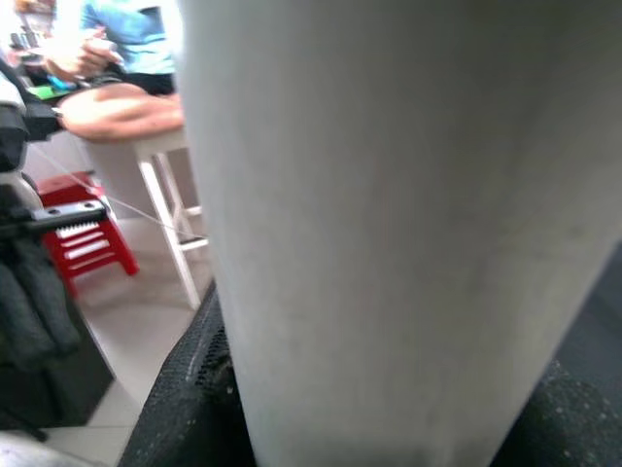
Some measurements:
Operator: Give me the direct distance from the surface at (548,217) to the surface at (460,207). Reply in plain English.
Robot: 1 cm or so.
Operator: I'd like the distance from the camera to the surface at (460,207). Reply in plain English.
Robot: The surface at (460,207) sits about 4 cm away.
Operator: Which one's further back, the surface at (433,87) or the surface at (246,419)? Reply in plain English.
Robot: Looks like the surface at (246,419).
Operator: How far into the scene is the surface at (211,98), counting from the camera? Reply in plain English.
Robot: 4 cm from the camera.
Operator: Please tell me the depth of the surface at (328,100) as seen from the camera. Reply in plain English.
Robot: Maybe 4 cm.
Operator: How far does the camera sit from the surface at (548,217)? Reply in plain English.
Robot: Roughly 4 cm from the viewpoint.
